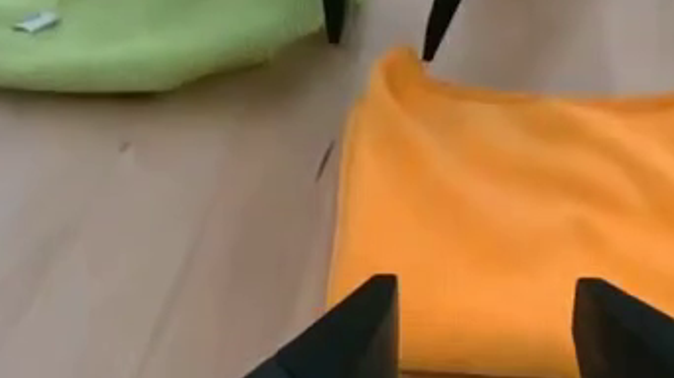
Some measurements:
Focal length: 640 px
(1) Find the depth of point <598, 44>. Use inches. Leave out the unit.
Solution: 14.6
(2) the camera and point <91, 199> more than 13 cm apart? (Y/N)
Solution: Y
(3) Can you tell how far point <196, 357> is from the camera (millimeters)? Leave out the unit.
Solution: 236
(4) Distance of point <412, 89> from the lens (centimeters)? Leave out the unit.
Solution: 32.9
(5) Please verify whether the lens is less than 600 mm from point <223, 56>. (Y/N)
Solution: Y
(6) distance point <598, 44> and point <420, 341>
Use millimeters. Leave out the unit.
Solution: 239
